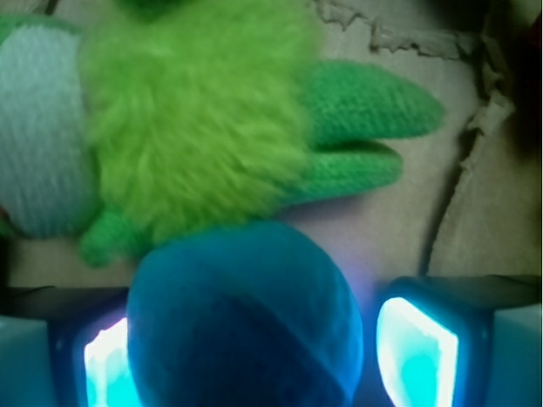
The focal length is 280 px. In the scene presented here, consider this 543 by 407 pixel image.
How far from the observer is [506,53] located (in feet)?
0.18

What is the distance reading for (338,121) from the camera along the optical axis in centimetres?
4.0

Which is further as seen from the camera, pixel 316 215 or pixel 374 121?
pixel 316 215

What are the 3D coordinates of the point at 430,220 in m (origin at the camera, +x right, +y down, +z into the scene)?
(0.040, 0.003, 0.064)

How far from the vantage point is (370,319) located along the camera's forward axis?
0.07 metres

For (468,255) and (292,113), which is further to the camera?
(468,255)

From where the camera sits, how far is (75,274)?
6.3 cm

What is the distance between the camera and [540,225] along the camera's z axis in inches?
2.39

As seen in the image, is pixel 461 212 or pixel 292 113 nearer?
pixel 292 113

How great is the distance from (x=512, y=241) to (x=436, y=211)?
1.9 cm

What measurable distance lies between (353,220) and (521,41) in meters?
0.06

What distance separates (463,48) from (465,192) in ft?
0.11

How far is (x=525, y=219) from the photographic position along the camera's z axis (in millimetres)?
60

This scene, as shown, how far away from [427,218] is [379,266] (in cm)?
1.6

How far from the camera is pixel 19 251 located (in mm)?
62

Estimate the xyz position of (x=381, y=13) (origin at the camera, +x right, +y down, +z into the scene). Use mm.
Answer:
(29, -45, 61)

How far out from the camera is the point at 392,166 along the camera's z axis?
4.5cm

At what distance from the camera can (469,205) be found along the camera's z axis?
60 millimetres

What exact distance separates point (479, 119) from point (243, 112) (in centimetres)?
5.8

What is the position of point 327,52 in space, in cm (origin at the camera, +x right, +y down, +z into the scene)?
(1.6, -3.5, 6.2)
